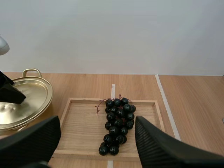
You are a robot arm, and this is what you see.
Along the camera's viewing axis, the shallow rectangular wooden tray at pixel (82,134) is 331 millimeters out.
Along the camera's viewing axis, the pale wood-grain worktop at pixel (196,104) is 408 millimeters out.
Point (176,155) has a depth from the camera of 56 millimeters.
